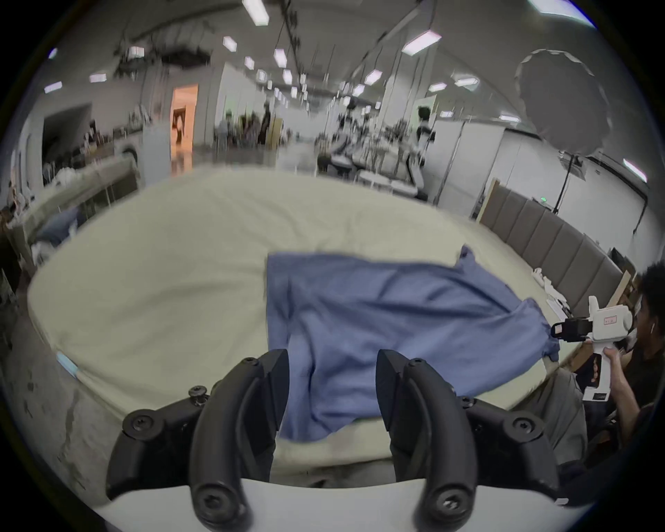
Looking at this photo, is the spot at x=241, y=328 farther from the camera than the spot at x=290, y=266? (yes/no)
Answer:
no
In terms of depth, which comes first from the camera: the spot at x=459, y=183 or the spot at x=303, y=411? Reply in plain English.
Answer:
Weighing the spot at x=459, y=183 against the spot at x=303, y=411 for camera distance, the nearer is the spot at x=303, y=411.
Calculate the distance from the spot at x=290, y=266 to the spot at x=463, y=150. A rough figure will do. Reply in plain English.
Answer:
The actual distance between the spot at x=290, y=266 and the spot at x=463, y=150 is close to 375 cm.
